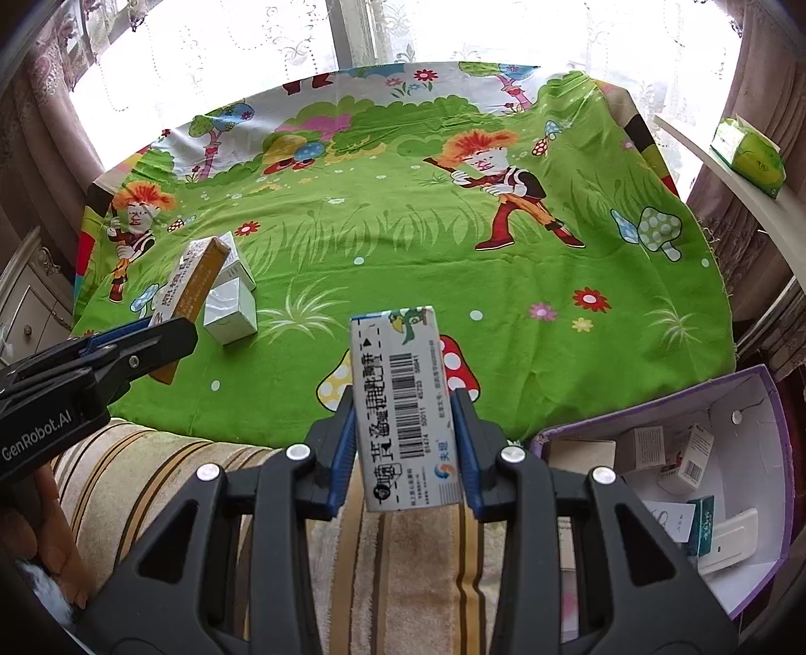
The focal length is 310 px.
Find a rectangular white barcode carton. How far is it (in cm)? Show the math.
Pixel: (404, 423)
Endpoints: (356, 416), (449, 403)
Size in pixels = sqrt((449 - 356)^2 + (416 - 403)^2) = 94 px
Actual size ≈ 3.2 cm
Depth = focal length * actual size / size in pixels = 310 * 3.2 / 94 = 10.6 cm
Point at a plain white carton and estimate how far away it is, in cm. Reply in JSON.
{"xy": [236, 267], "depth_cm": 25.8}
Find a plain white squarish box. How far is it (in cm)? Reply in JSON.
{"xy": [230, 317], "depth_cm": 22.8}
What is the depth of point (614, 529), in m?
0.04
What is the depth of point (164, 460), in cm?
13.4
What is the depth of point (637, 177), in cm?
25.2
